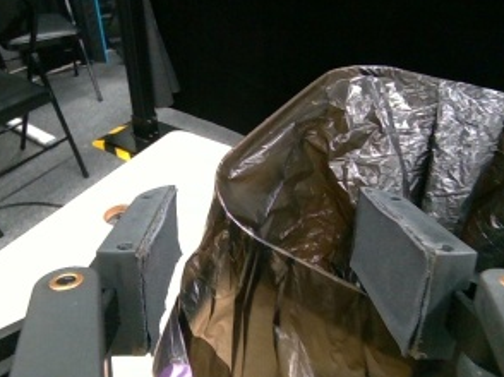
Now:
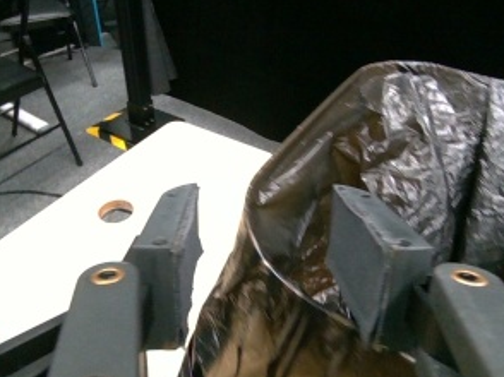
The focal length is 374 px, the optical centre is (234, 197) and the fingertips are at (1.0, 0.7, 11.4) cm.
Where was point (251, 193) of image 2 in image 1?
[222, 168]
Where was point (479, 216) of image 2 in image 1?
[432, 197]
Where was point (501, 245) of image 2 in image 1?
[452, 222]
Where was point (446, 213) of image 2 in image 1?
[402, 194]
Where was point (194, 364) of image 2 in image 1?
[180, 311]
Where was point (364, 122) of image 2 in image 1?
[330, 117]
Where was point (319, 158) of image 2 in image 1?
[284, 144]
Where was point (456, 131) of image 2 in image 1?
[412, 124]
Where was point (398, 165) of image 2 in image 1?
[360, 153]
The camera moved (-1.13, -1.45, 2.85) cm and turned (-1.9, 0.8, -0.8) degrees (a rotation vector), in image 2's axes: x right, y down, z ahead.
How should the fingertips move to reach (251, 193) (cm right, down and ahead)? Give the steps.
Same point in image 1: (222, 168)
Lens distortion: small
With the camera's turn undone = (222, 168) rotated by (1.9, -0.8, 0.8) degrees = (217, 155)
Parallax in y = 155 - 193 = -38 px
Pixels from centre = 155 - 197 = -42 px
Depth = (focal length · move down - pixels from centre · move ahead) / parallax = (374 · (-1.45) - (-42) · 2.85) / (-38) = (-542.3 - (-119.7)) / (-38) = -422.6 / (-38) = 11.1 cm
Right of the camera = (x - centre x) · depth / focal length = (251 - 234) · 11.1 / 374 = 0.5 cm
Down from the camera = (y - centre y) · depth / focal length = (193 - 197) · 11.1 / 374 = -0.1 cm
From the fingertips = (right, down, depth) - fingertips = (0.5, -0.1, 11.1) - (1.0, 0.7, 11.4) = (-0.5, -0.8, -0.3) cm
Would the fingertips close on that exact spot? yes
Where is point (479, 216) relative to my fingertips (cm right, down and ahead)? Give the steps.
Same point in image 1: (432, 197)
Lens distortion: small
With the camera's turn undone = (432, 197) rotated by (1.9, -0.8, 0.8) degrees = (426, 187)
Parallax in x = 426 - 479 = -53 px
Pixels from centre = 426 - 234 = 192 px
Depth = (focal length · move right - pixels from centre · move ahead) / parallax = (374 · (-1.13) - 192 · 2.85) / (-53) = (-422.62 - 547.2) / (-53) = -969.82 / (-53) = 18.3 cm
Right of the camera = (x - centre x) · depth / focal length = (479 - 234) · 18.3 / 374 = 12.0 cm
Down from the camera = (y - centre y) · depth / focal length = (216 - 197) · 18.3 / 374 = 0.9 cm
From the fingertips = (right, down, depth) - fingertips = (12.0, 0.9, 18.3) - (1.0, 0.7, 11.4) = (11.0, 0.2, 6.9) cm
Would the fingertips close on that exact spot? no
